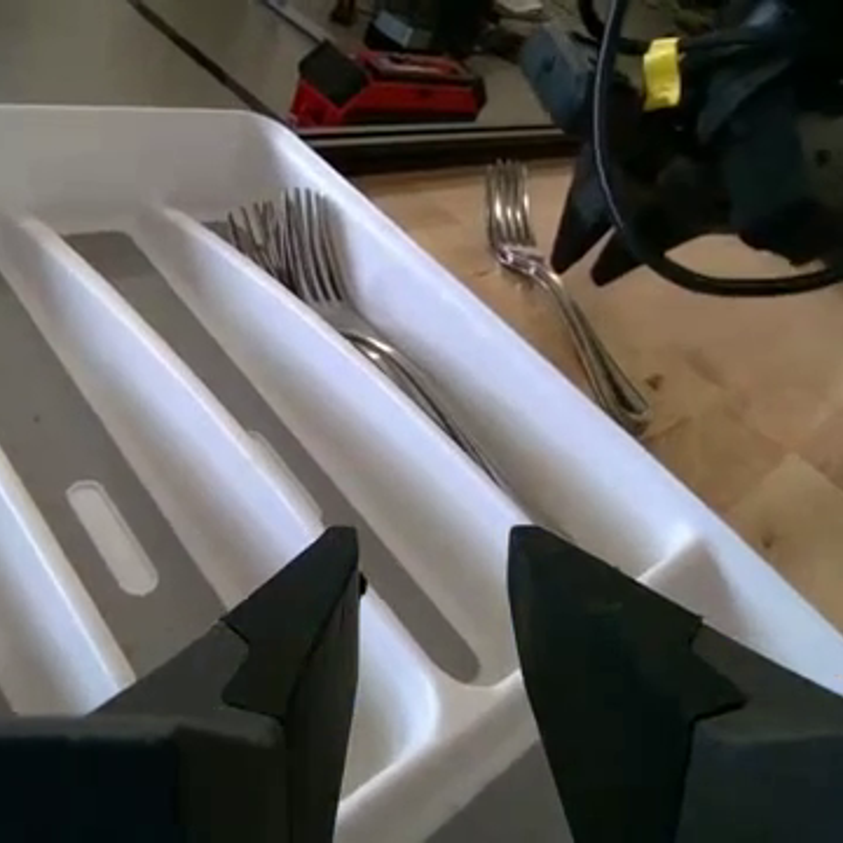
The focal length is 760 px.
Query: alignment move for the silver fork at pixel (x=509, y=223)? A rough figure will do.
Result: 3in right, 1in up
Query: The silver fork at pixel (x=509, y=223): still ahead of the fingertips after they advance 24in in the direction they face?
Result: nope
